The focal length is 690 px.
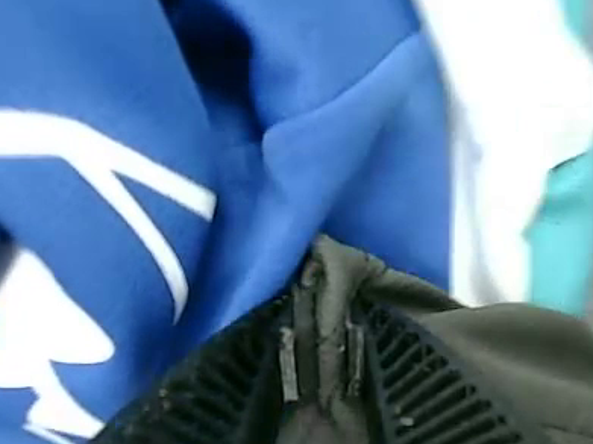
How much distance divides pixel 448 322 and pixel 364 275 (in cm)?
1.8

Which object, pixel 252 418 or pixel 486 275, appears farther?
pixel 486 275

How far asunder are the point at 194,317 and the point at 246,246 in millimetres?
16

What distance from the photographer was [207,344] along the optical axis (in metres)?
0.11

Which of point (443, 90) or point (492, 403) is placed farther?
point (443, 90)

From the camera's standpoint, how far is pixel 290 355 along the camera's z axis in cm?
11.8

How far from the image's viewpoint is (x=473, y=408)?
9.3 centimetres

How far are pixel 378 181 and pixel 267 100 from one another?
2.8 centimetres

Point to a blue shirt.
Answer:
(84, 114)

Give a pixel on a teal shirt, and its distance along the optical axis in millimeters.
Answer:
(571,212), 134 millimeters

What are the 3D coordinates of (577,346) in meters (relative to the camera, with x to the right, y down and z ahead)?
(0.055, 0.024, 0.133)

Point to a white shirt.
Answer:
[499, 40]

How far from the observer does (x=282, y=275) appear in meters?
0.12

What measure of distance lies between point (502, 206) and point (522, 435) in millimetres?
53

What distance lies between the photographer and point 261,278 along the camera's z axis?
120mm

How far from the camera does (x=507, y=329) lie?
129 mm

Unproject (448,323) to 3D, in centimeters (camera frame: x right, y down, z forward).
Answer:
(2.8, 1.9, 12.7)

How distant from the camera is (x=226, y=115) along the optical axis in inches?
4.53

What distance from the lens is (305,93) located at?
4.33 inches
